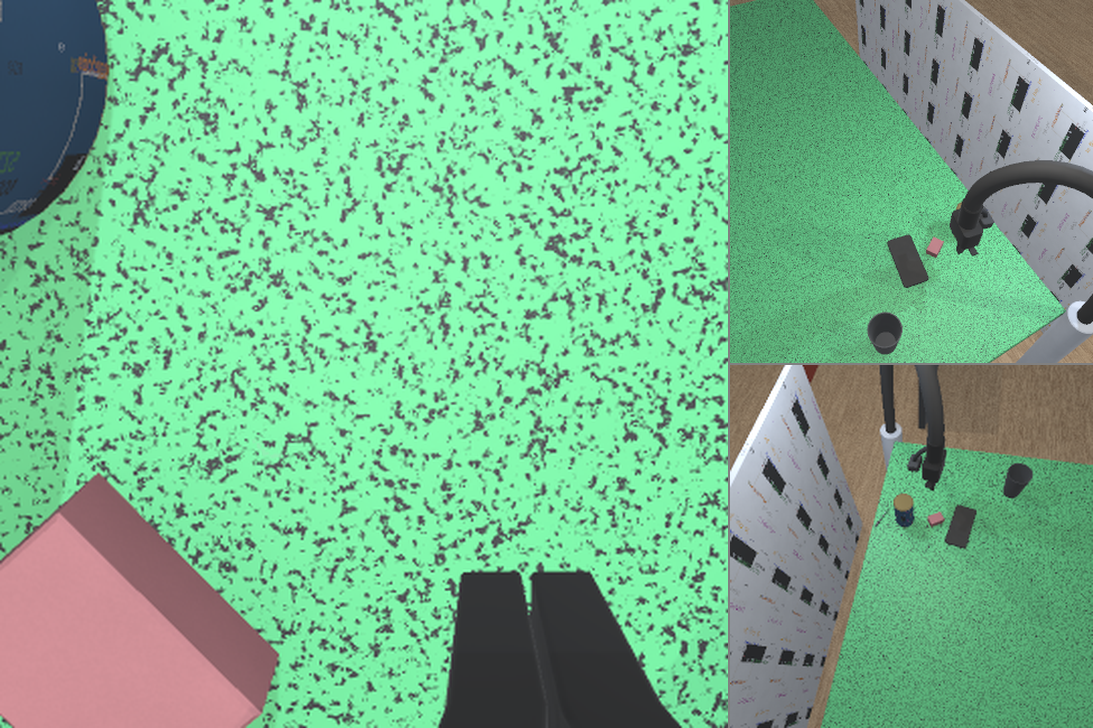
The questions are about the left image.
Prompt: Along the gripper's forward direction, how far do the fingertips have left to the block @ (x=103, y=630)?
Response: 6.2 cm from the fingertips.

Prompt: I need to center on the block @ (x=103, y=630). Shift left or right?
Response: My answer: left.

